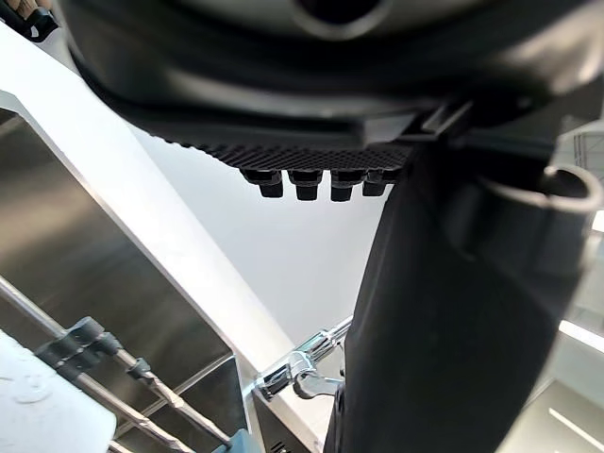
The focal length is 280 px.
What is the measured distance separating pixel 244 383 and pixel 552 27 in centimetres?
47.7

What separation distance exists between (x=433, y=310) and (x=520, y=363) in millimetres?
16

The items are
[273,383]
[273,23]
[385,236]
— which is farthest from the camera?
[273,383]

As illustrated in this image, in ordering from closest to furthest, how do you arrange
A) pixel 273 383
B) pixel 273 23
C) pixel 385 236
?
pixel 273 23 < pixel 385 236 < pixel 273 383

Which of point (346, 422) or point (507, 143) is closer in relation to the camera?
point (507, 143)

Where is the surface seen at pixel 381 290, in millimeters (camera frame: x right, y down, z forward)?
(14, 10, 60)

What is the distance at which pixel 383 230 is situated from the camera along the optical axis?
0.209ft

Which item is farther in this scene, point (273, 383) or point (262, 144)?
point (273, 383)

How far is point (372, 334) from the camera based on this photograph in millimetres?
63

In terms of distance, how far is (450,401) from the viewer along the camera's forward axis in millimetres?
53

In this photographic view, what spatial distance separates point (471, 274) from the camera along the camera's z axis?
0.049 metres

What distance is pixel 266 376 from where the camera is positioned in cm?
46.3

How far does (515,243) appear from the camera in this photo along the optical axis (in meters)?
0.046

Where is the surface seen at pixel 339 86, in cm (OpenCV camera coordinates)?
(0.3, -2.4, 4.4)

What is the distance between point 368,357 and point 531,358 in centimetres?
3.0

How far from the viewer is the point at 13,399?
0.122m

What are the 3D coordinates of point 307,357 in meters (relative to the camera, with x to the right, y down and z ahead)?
(-0.016, 0.186, 0.456)

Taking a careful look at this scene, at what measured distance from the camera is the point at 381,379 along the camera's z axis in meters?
0.061

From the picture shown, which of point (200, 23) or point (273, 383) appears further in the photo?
point (273, 383)

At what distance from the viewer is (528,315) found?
0.047m

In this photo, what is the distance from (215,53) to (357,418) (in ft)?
0.257
